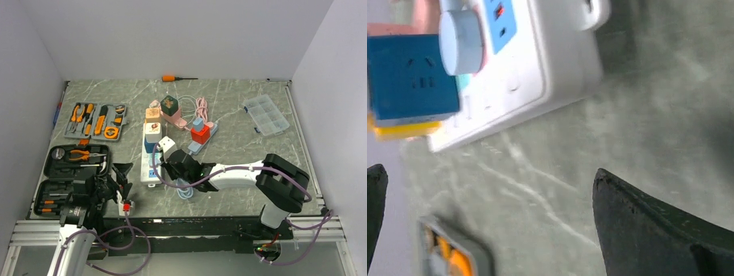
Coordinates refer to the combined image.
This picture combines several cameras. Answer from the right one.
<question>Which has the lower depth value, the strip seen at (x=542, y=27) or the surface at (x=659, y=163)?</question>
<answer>the strip seen at (x=542, y=27)</answer>
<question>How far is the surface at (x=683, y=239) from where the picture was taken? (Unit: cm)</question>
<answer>roughly 8.1 centimeters</answer>
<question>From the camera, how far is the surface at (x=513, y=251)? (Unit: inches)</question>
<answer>roughly 12.4 inches</answer>
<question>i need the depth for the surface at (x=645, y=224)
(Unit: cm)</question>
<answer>roughly 9.7 centimeters</answer>
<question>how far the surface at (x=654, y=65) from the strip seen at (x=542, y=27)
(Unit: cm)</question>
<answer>roughly 7.2 centimeters</answer>
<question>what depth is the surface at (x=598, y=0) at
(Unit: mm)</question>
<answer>roughly 141 millimeters</answer>
